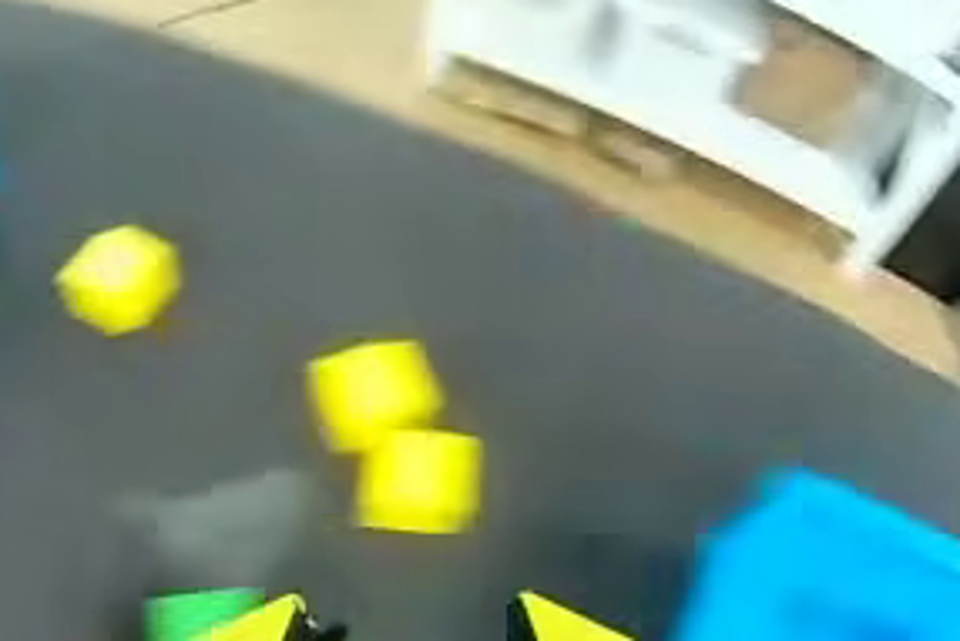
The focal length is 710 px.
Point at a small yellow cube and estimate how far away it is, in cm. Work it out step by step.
Location: (380, 387)
Edges: (316, 412), (431, 374)
Size in the image = √((431 - 316)² + (412 - 374)²) = 121 px
True size ≈ 4.9 cm
Distance from the camera = focal length · true size / size in the image = 710 · 4.9 / 121 = 28.8 cm
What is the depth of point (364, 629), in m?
0.25
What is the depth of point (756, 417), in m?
0.32
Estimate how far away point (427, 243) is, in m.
0.36
